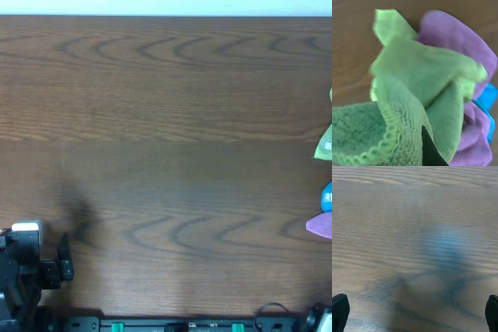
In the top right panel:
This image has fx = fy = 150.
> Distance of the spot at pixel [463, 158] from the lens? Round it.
The range from the camera to the spot at pixel [463, 158] is 26 cm.
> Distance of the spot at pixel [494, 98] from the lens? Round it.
The range from the camera to the spot at pixel [494, 98] is 35 cm.
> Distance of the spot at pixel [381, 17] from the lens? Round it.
The range from the camera to the spot at pixel [381, 17] is 38 cm.
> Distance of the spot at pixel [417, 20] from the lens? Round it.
The range from the camera to the spot at pixel [417, 20] is 38 cm.
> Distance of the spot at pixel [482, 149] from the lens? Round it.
The range from the camera to the spot at pixel [482, 149] is 27 cm.
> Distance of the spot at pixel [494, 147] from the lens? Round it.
The range from the camera to the spot at pixel [494, 147] is 33 cm.
